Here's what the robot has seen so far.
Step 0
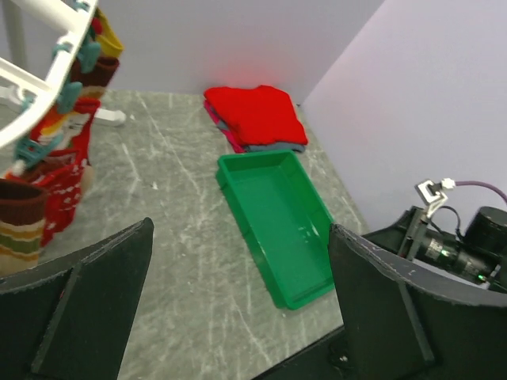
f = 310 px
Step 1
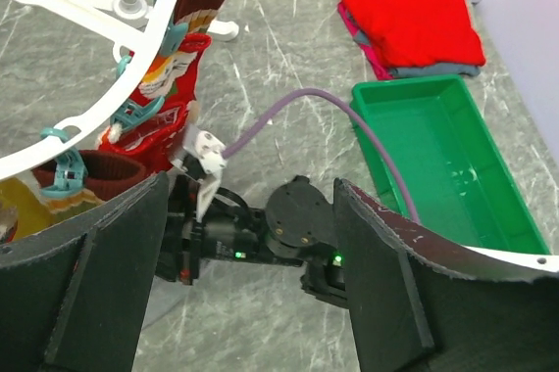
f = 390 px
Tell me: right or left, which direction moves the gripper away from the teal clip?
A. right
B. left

A. right

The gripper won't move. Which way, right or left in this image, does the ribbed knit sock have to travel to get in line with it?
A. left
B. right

B. right

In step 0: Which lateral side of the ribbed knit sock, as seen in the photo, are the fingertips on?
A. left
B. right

B. right

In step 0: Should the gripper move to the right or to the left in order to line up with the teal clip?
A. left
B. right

A. left

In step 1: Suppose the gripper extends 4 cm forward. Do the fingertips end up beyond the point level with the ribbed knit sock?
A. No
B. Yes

A. No

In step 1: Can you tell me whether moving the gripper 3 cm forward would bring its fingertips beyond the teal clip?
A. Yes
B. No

B. No

